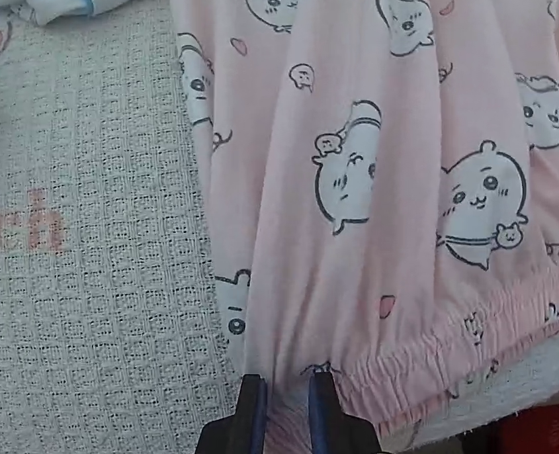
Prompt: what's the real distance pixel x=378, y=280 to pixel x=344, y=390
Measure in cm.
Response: 3.7

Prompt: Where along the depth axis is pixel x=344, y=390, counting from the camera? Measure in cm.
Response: 12.2

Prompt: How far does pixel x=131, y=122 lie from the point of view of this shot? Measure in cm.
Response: 13.4

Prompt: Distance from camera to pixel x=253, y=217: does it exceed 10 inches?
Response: no

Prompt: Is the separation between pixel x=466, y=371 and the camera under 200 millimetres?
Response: yes

